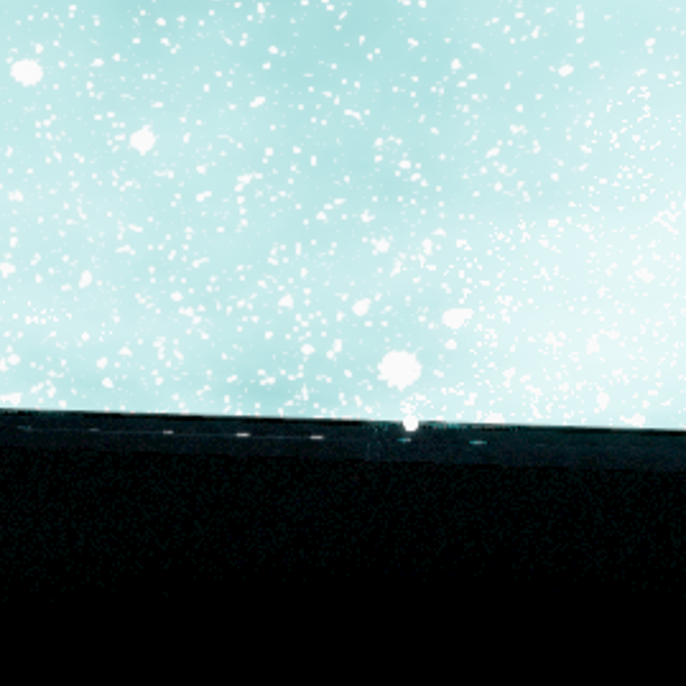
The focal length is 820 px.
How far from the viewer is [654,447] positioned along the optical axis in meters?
4.66

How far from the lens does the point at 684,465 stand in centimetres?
457

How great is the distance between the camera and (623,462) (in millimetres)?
4547

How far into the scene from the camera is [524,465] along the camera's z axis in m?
4.49

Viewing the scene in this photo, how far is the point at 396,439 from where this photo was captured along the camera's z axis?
448 centimetres

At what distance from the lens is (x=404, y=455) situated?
4.44 metres

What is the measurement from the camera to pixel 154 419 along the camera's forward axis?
4.43 metres

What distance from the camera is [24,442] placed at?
167 inches

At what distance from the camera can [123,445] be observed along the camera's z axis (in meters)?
4.29
